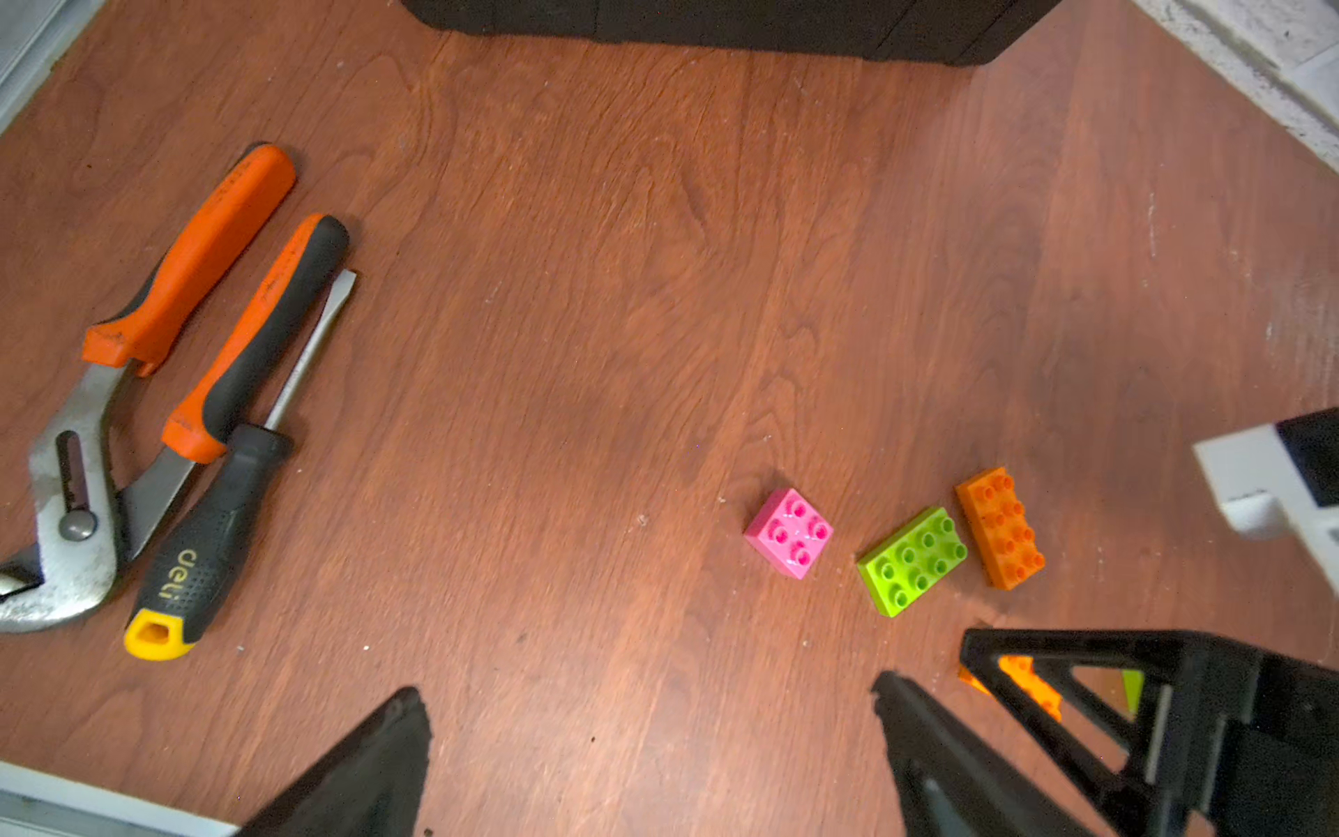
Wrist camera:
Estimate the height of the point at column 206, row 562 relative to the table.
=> approximately 0.024 metres
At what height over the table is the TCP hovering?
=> approximately 0.146 metres
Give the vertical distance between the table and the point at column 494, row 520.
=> approximately 0.000 metres
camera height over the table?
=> approximately 0.243 metres
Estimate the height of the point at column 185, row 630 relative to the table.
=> approximately 0.021 metres
